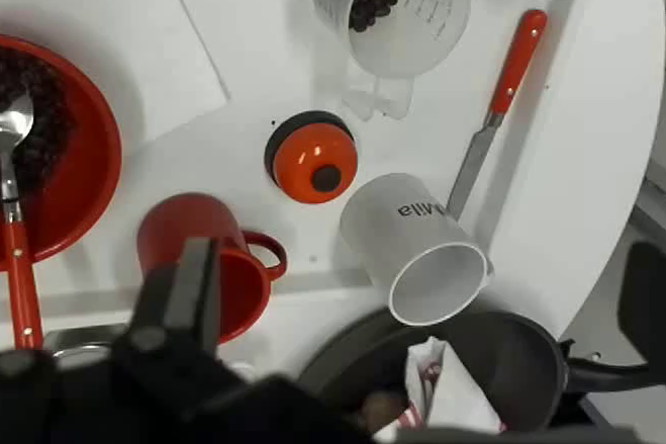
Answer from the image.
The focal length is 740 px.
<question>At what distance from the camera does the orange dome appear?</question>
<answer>537 mm</answer>
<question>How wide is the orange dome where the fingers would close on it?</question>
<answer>68 mm</answer>
